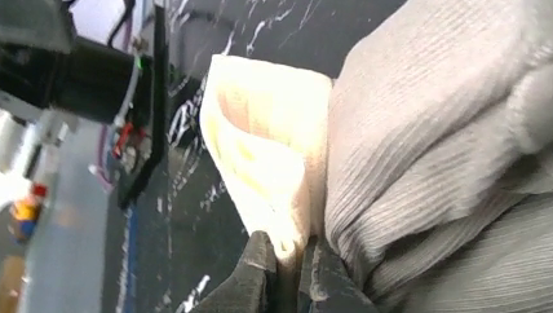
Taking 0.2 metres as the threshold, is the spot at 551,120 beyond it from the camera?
No
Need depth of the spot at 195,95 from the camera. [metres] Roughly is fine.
Approx. 0.34 metres
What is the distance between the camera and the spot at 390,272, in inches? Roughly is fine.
Approx. 5 inches
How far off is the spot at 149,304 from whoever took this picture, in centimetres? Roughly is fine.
Approx. 32 centimetres
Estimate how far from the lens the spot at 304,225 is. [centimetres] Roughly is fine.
Approx. 13 centimetres
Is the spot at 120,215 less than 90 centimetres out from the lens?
Yes
